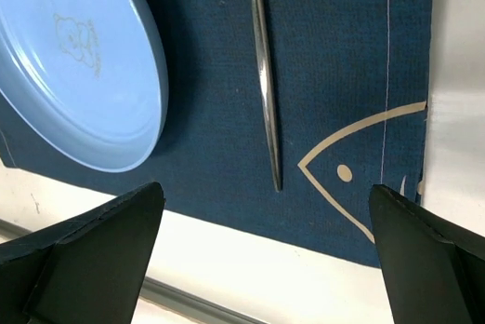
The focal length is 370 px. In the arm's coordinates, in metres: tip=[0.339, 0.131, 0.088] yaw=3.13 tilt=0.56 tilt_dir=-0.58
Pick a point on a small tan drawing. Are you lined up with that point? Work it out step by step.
Small tan drawing: pixel (343, 170)
Spot straight below the gripper: (329, 116)
Offset right in the picture ≈ 0.011 m
Offset up in the picture ≈ -0.033 m
Picture right, in the arm's axes = (cos(yaw), sin(yaw)) = (cos(3.13), sin(3.13)) = (-1.000, 0.012)
Picture up, in the arm's axes = (-sin(yaw), cos(yaw)) = (-0.012, -1.000)
Move = offset right × picture right + offset up × picture up = 0.011 × (-1.000, 0.012) + (-0.033) × (-0.012, -1.000) = (-0.011, 0.033) m
Target = tip + move = (0.339, 0.131) + (-0.011, 0.033) = (0.328, 0.164) m
Length of the move = √((-0.011)² + 0.033²) = 0.035 m
Lined up (within 0.02 m)? 0.035 ≥ 0.02, so no
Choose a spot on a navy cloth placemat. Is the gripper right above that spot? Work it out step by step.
Navy cloth placemat: pixel (349, 49)
Spot straight below the gripper: (329, 116)
Offset right in the picture ≈ 0.008 m
Offset up in the picture ≈ 0.039 m
Picture right, in the arm's axes = (cos(yaw), sin(yaw)) = (cos(3.13), sin(3.13)) = (-1.000, 0.012)
Picture up, in the arm's axes = (-sin(yaw), cos(yaw)) = (-0.012, -1.000)
Move = offset right × picture right + offset up × picture up = 0.008 × (-1.000, 0.012) + 0.039 × (-0.012, -1.000) = (-0.008, -0.039) m
Target = tip + move = (0.339, 0.131) + (-0.008, -0.039) = (0.331, 0.092) m
Length of the move = √((-0.008)² + (-0.039)²) = 0.040 m
Lined up (within 0.02 m)? 0.040 ≥ 0.02, so no
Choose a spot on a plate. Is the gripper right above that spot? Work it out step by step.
Plate: pixel (67, 42)
Spot straight below the gripper: (329, 116)
Offset right in the picture ≈ -0.206 m
Offset up in the picture ≈ 0.014 m
Picture right, in the arm's axes = (cos(yaw), sin(yaw)) = (cos(3.13), sin(3.13)) = (-1.000, 0.012)
Picture up, in the arm's axes = (-sin(yaw), cos(yaw)) = (-0.012, -1.000)
Move = offset right × picture right + offset up × picture up = -0.206 × (-1.000, 0.012) + 0.014 × (-0.012, -1.000) = (0.206, -0.016) m
Target = tip + move = (0.339, 0.131) + (0.206, -0.016) = (0.545, 0.115) m
Length of the move = √(0.206² + (-0.016)²) = 0.207 m
Lined up (within 0.02 m)? 0.207 ≥ 0.02, so no
